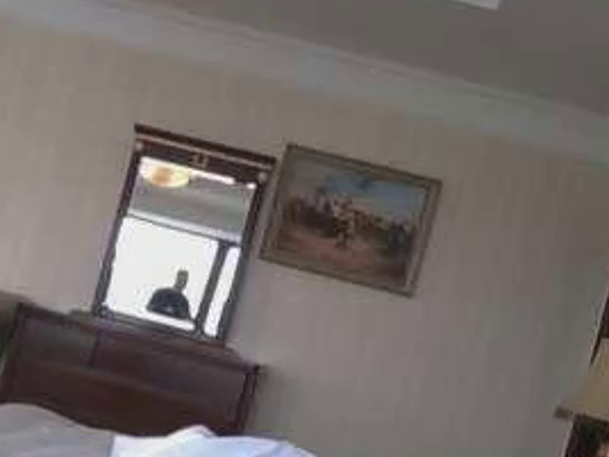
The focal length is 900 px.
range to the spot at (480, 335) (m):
4.4
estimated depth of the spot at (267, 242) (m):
4.5
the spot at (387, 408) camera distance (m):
4.4
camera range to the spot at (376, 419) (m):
4.4
